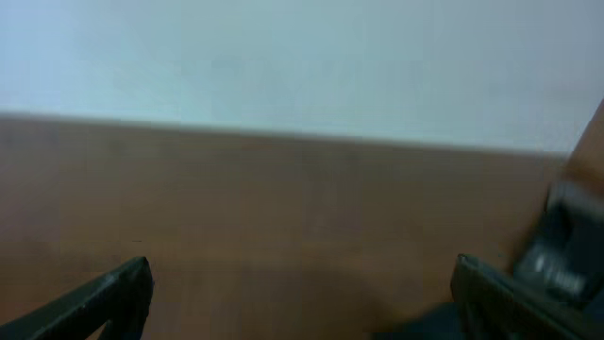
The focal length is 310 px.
> Calculate the gripper-frame translation, excluding approach, that aligns the gripper with the shirt at (x=436, y=323). Measure in mm. Reply in plain English.
121 millimetres to the right and 165 millimetres down in the gripper frame.
> Quick check: fingertips to the shirt at (x=436, y=323), along the approach axis, how far, in mm? Tell me briefly.
Approx. 117 millimetres.
